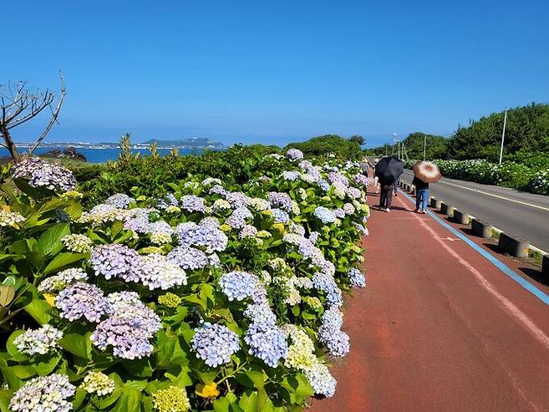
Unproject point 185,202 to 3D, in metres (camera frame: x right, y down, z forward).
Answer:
(-0.67, -0.03, 3.26)

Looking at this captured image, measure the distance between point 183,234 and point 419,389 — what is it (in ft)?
7.67

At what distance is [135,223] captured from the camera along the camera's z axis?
2.46 meters

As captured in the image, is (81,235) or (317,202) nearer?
(81,235)

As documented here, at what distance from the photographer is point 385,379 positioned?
3.57 m

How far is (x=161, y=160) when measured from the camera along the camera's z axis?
23.0 feet

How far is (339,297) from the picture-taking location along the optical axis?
11.2ft

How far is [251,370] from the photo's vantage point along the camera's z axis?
6.08 ft

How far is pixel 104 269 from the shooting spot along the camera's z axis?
1.72m

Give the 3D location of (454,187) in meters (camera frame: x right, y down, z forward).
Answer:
(11.07, -1.13, 26.81)

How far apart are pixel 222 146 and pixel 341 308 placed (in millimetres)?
5578

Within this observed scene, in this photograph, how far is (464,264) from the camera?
6.96 m

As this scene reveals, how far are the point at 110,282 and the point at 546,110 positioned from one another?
265ft

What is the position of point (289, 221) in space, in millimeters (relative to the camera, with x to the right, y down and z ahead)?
(129, 129, 3735)

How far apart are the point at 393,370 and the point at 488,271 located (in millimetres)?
3684

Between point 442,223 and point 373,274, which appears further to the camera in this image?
point 442,223

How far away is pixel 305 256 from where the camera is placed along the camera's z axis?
321 cm

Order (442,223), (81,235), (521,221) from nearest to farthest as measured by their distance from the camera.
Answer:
(81,235) < (442,223) < (521,221)

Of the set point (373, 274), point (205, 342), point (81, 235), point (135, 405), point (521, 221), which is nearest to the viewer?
point (135, 405)

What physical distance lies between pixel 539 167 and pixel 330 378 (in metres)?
35.5

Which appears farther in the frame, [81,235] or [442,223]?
[442,223]

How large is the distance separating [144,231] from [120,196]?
4.29 ft

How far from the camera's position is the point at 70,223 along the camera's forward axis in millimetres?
2308
